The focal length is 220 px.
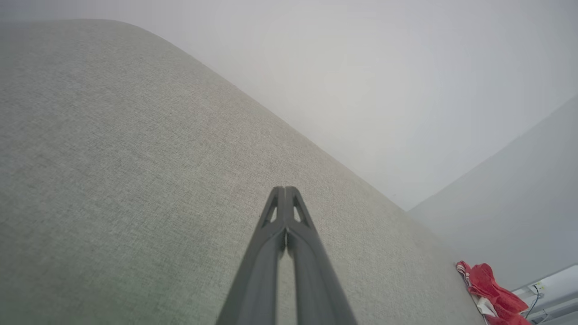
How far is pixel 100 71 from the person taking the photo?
0.250 m

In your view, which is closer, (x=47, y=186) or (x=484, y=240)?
(x=47, y=186)

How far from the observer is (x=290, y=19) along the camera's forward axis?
0.545 meters

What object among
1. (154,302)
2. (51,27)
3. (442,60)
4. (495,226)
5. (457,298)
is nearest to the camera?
(154,302)

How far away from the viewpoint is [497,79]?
57.5 centimetres

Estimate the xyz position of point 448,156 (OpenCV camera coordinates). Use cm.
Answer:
(52.5, 0.3, 71.6)

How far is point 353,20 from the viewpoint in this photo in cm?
52.8

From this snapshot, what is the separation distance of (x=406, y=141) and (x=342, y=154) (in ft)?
0.658

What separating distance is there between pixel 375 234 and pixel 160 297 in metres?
0.306

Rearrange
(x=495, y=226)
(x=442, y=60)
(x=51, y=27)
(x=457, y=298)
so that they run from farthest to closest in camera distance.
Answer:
(x=495, y=226)
(x=442, y=60)
(x=457, y=298)
(x=51, y=27)

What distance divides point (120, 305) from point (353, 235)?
0.878 ft

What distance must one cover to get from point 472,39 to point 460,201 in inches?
22.53

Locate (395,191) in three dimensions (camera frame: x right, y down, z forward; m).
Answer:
(0.390, 0.131, 0.806)

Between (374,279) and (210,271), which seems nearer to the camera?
(210,271)

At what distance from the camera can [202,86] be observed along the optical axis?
36.2 cm

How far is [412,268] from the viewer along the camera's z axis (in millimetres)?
354

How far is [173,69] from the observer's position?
347 millimetres

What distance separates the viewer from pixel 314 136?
710 mm

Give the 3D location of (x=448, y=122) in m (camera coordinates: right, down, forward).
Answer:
(0.478, -0.101, 0.653)

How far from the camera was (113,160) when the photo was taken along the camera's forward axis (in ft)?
0.609

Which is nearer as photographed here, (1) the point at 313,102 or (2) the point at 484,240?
(1) the point at 313,102

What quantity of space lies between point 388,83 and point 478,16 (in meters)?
0.244

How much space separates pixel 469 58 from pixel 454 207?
556 millimetres
